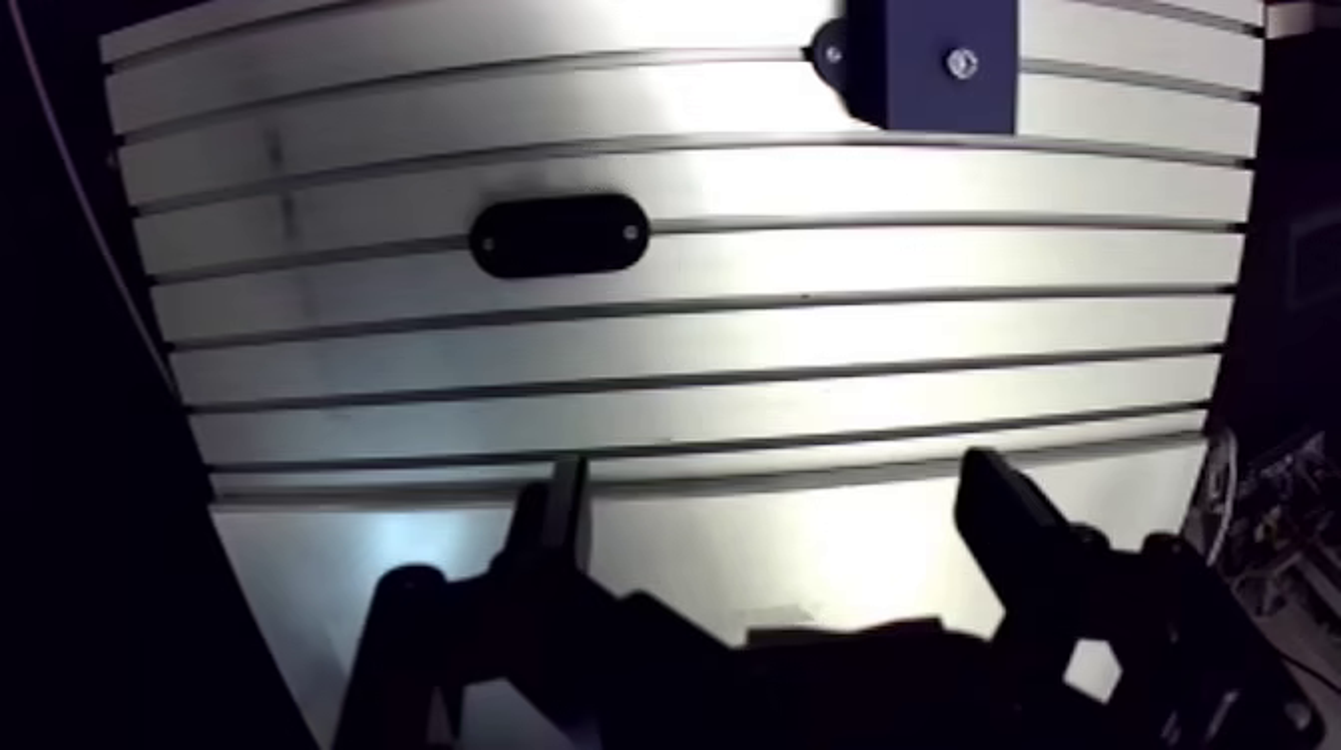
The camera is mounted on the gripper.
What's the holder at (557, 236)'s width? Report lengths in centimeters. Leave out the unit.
4.6
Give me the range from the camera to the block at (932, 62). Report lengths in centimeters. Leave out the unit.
33.4
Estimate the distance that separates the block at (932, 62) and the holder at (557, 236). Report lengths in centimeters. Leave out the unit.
22.4
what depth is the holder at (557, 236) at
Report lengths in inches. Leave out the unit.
16.7
